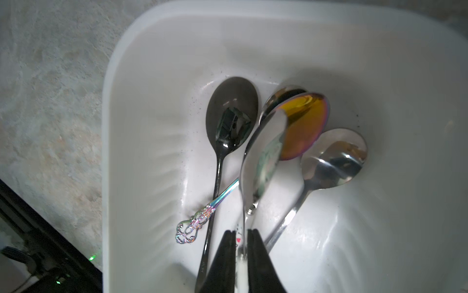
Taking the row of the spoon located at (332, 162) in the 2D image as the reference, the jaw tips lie below it.
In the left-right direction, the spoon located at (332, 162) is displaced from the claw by 6.2 centimetres right.
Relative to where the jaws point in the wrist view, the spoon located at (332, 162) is 2.9 centimetres up.
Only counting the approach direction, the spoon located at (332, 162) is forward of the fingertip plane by 3.1 centimetres.
